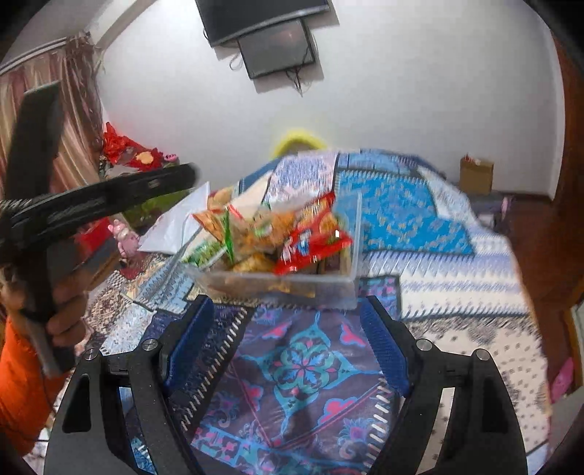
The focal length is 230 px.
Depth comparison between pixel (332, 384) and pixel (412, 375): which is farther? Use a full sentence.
Of pixel (332, 384) and pixel (412, 375), the camera is farther from pixel (332, 384).
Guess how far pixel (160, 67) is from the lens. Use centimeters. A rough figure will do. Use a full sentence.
In this image, the depth of pixel (160, 67) is roughly 107 centimeters.
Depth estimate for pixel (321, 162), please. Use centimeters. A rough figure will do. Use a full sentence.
Pixel (321, 162) has a depth from the camera of 56 centimeters.
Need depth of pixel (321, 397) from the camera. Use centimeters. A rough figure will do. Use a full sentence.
The range from the camera to pixel (321, 397) is 19 centimeters.
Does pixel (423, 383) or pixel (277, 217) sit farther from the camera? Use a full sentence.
As for pixel (423, 383) and pixel (277, 217), the farther away is pixel (277, 217).
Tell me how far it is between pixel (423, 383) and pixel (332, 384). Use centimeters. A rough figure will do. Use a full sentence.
The actual distance between pixel (423, 383) and pixel (332, 384) is close to 17 centimeters.
